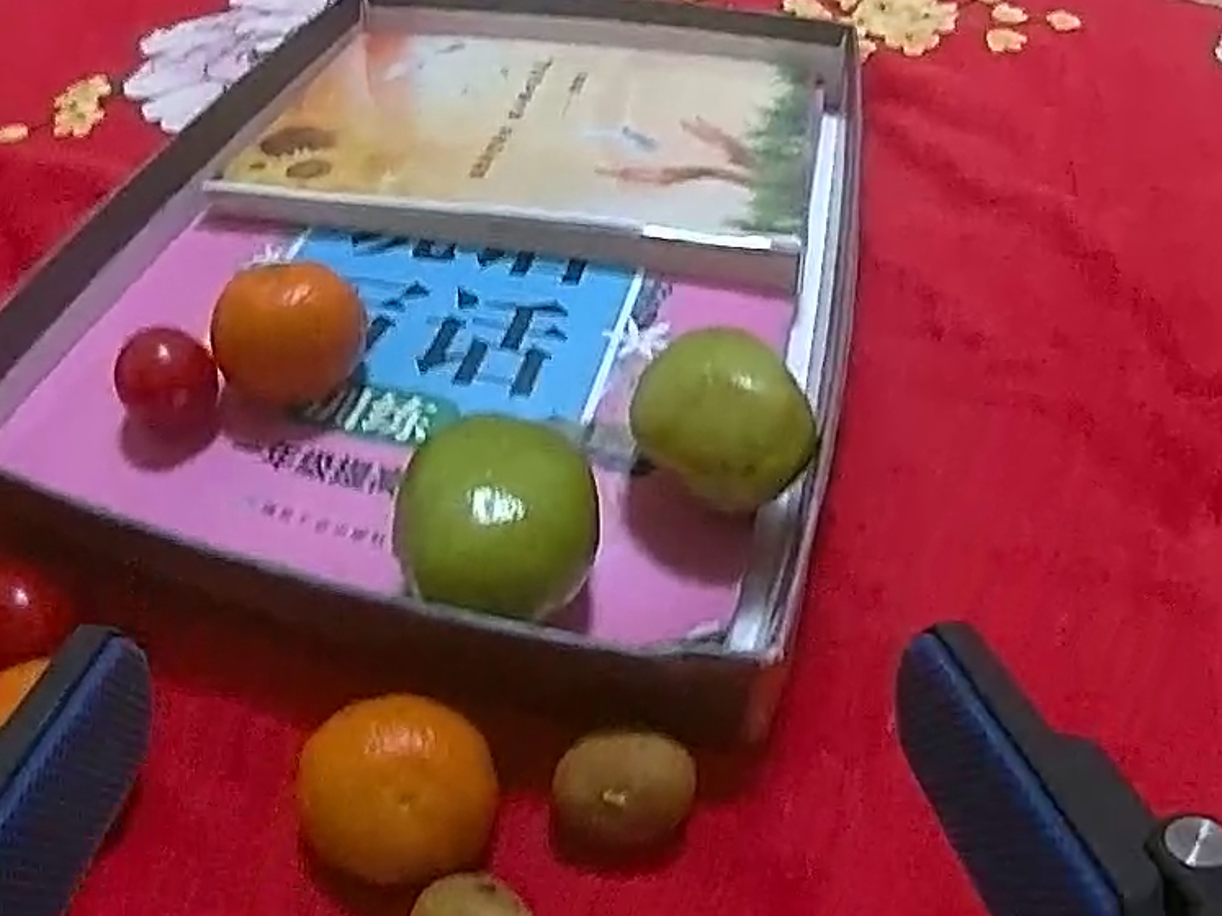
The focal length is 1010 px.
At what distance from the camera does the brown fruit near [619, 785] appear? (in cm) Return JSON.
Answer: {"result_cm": 17.0}
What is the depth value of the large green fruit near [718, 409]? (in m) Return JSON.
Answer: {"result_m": 0.211}
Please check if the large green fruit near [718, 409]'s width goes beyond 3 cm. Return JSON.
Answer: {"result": true}
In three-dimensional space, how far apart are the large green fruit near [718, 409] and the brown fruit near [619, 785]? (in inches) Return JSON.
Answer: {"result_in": 3.2}
